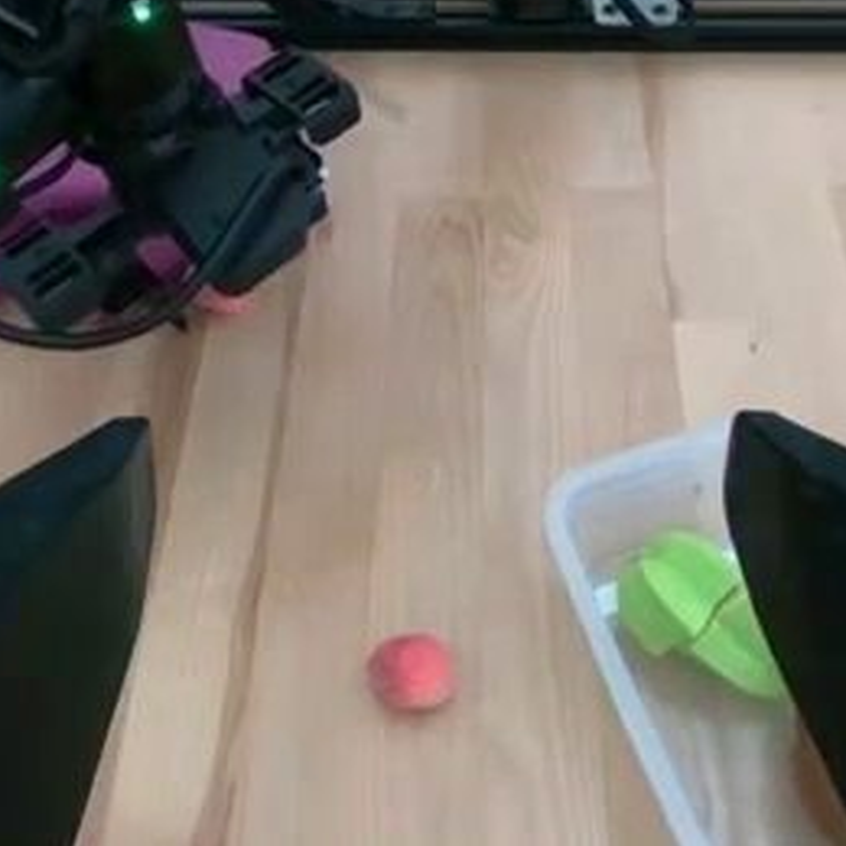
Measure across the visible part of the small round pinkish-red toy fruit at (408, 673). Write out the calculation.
True size ≈ 3.2 cm
Opposite edges: (369, 673), (450, 673)
Size in pixels = 450 - 369 = 81 px
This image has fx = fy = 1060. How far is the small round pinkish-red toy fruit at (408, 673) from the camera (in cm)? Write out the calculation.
Depth = focal length · true size / size in pixels = 1060 · 3.2 / 81 = 41.9 cm
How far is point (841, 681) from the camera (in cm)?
8.5
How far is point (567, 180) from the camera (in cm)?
59.3
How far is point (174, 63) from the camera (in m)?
0.42
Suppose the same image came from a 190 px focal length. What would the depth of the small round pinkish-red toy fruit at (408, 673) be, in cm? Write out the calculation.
Depth = focal length · true size / size in pixels = 190 · 3.2 / 81 = 7.5 cm
